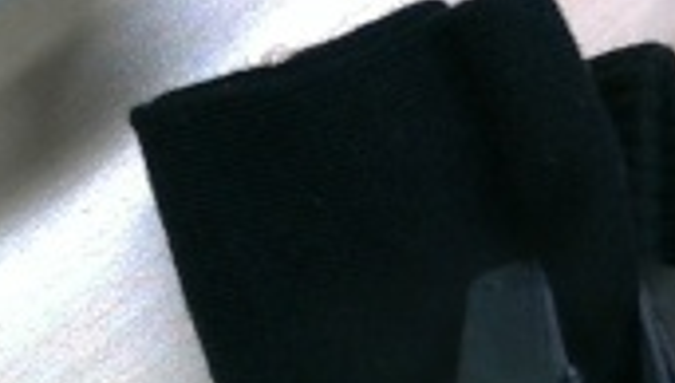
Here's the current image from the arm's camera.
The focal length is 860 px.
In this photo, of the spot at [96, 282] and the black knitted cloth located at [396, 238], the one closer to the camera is the black knitted cloth located at [396, 238].
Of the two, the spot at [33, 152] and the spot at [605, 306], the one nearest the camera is the spot at [605, 306].
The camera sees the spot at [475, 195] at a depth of 4.5 in.
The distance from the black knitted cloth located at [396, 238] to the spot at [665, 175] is 1.7 in.
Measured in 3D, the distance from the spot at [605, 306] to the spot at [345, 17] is 3.2 in.
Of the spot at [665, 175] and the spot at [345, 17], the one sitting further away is the spot at [345, 17].
